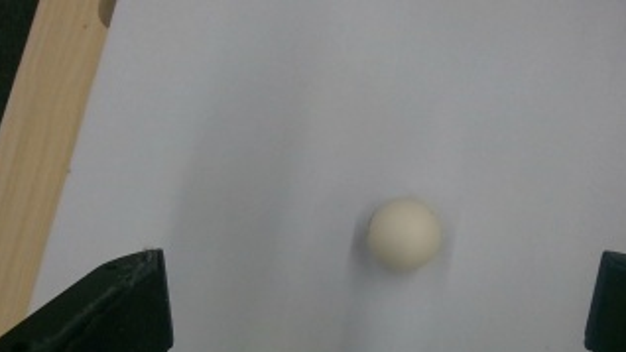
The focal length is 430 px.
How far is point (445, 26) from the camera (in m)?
0.27
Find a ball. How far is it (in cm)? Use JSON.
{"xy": [404, 234], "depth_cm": 21.9}
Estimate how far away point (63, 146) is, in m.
0.33
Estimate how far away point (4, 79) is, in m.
1.26
